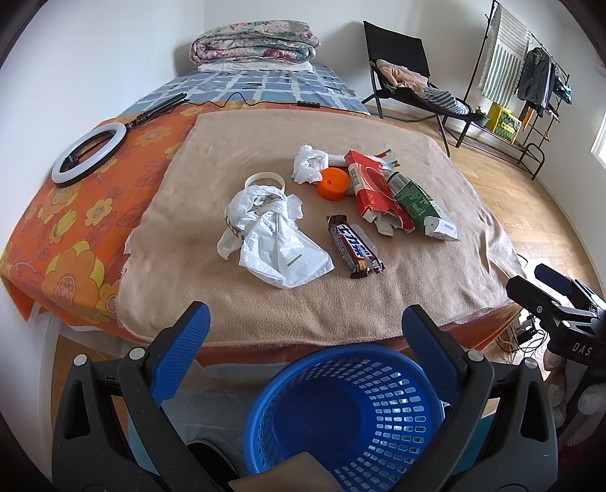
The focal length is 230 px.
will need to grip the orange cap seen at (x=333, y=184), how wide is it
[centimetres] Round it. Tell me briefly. Just about 4cm.
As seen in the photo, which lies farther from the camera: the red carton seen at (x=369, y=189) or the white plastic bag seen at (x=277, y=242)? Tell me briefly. The red carton is the farther one.
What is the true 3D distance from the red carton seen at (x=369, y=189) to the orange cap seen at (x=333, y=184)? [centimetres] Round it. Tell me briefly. Around 5cm.
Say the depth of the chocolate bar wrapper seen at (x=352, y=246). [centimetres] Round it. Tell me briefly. Its depth is about 26cm.
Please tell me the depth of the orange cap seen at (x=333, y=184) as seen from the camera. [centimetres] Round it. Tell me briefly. It's roughly 31cm from the lens.
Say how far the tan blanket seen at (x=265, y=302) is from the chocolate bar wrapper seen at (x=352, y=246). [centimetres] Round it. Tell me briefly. They're about 11cm apart.
